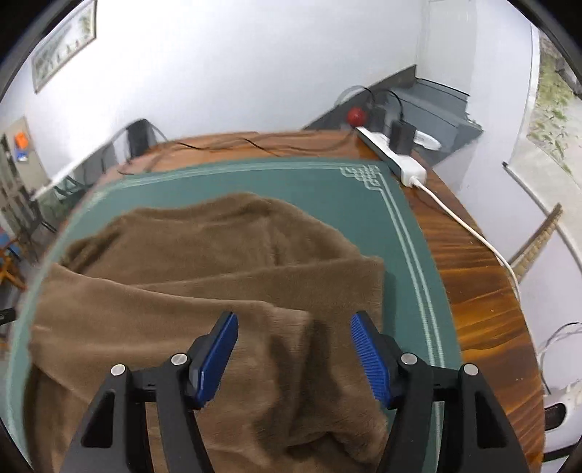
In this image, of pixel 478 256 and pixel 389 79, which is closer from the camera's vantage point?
pixel 478 256

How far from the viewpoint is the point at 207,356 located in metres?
0.074

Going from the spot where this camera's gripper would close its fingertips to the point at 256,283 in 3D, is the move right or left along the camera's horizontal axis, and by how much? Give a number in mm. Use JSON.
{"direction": "left", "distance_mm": 31}

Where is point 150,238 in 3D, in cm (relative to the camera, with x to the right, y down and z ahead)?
(-17.7, -2.0, 23.6)

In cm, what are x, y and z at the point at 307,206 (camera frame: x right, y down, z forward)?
(1.9, -6.7, 30.6)

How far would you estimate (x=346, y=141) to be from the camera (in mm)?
470

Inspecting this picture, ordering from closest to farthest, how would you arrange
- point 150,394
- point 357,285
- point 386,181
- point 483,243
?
point 150,394
point 357,285
point 483,243
point 386,181

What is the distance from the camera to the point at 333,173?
36.6 centimetres

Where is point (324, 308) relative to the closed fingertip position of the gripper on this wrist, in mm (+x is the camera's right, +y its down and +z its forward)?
(22, 4, 39)

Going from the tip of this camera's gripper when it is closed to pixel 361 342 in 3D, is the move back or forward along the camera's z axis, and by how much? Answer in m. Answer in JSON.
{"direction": "back", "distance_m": 0.034}

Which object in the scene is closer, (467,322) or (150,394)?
(150,394)

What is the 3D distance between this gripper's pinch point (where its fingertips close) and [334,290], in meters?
0.056

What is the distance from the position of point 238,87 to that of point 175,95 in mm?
528

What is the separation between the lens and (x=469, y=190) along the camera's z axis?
104.8cm

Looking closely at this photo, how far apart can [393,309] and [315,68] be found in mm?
1805

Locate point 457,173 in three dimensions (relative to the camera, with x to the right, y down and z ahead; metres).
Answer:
(1.006, -0.503, 1.053)

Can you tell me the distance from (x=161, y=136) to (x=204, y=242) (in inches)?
77.25

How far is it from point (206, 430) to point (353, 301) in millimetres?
146

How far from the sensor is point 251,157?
416 mm

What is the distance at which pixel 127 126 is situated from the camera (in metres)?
1.334

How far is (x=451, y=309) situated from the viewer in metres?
0.199

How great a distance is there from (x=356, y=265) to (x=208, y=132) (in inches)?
74.62

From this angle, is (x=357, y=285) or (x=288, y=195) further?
(x=288, y=195)

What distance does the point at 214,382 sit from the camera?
0.237 feet

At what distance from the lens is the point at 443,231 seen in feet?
0.912

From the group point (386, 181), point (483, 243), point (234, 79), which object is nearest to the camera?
point (483, 243)

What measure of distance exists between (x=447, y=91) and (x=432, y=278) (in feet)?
5.534
